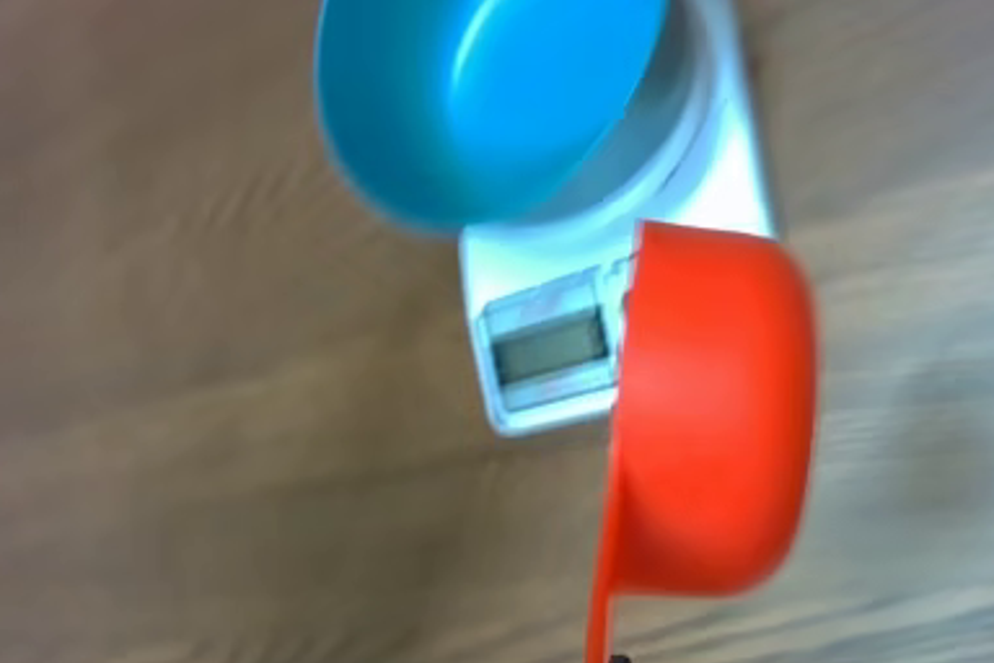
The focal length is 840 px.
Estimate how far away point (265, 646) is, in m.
0.509
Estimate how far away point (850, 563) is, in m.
0.353
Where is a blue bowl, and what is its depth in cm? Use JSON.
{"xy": [477, 84], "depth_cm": 40.0}
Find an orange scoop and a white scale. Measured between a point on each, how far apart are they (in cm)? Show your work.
Orange scoop: pixel (713, 418), depth ≈ 11.2 cm
White scale: pixel (671, 172), depth ≈ 36.4 cm
Gap in the image plane ≈ 11.9 cm
Depth gap = 36.4 - 11.2 = 25.2 cm
Straight-line distance = √(gap in the image plane² + depth gap²) = √(11.9² + 25.2²) = 27.9 cm
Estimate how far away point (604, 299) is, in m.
0.386
